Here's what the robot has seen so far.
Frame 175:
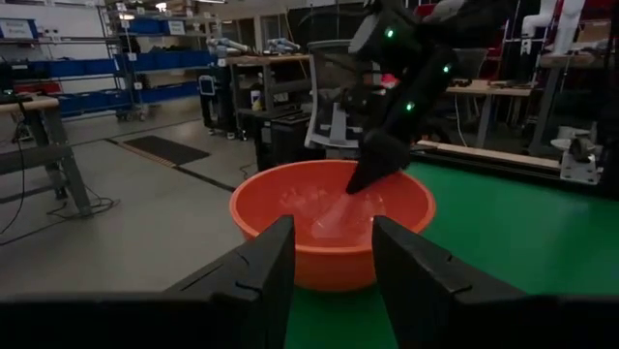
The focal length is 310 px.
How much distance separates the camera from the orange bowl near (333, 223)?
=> 0.42 metres
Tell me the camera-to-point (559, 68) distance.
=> 1.88 metres
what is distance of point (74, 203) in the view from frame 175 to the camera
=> 2.41 metres
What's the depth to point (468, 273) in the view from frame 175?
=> 0.07 metres
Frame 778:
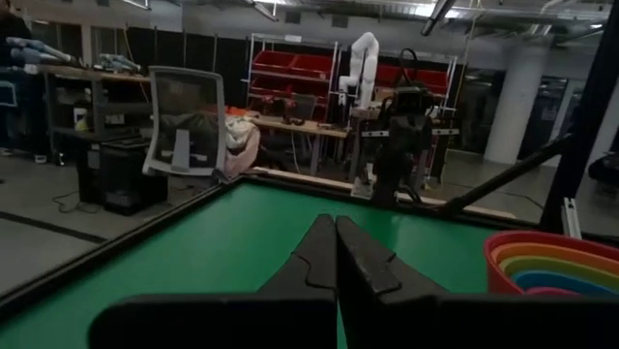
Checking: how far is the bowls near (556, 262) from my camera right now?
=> 0.39 metres
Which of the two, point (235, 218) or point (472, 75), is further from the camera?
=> Point (472, 75)
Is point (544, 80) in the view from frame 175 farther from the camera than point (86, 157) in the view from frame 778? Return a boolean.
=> False
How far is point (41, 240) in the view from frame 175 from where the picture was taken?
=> 2.05 metres
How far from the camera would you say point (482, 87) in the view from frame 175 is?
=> 2.44 metres
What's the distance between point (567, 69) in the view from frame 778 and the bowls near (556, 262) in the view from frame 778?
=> 5.63 metres
